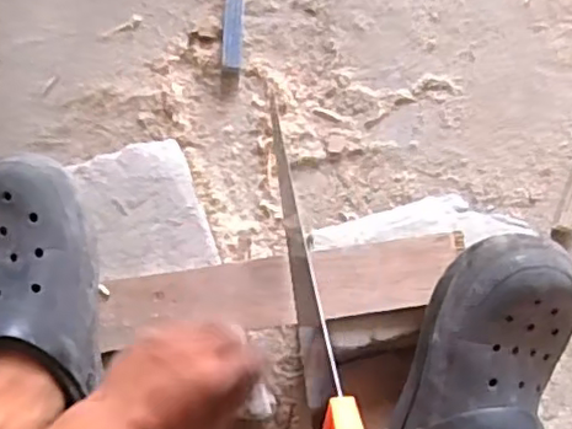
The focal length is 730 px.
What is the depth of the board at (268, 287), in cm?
59.8
